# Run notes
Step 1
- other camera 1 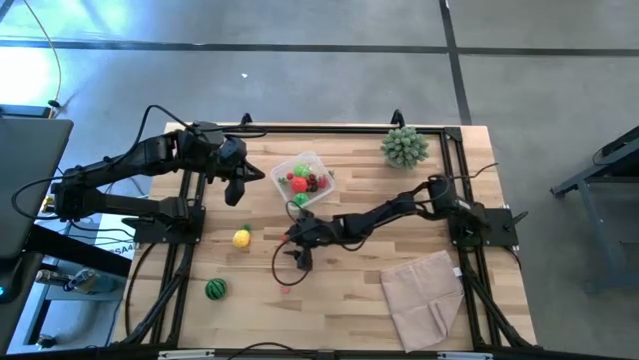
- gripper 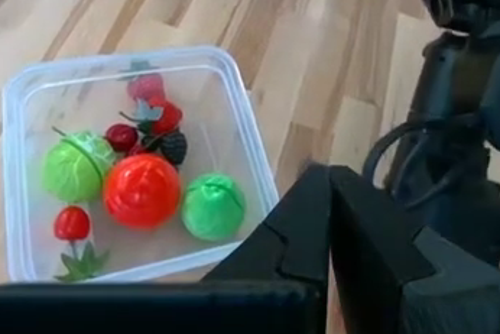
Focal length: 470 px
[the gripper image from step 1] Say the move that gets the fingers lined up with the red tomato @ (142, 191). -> left 0.119 meters and down 0.114 meters
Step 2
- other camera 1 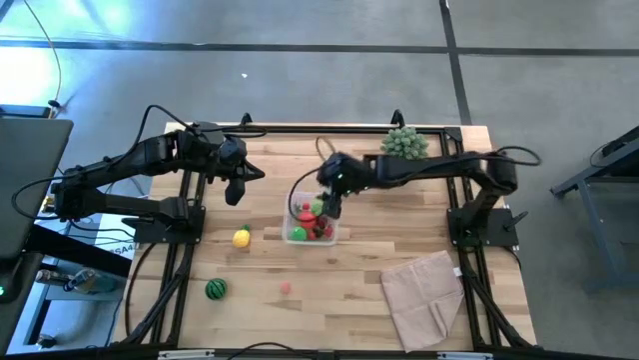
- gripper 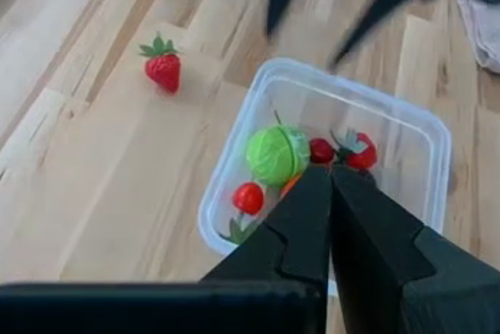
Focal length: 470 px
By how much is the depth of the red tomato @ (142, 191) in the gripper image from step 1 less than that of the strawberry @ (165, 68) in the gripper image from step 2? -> 0.096 meters
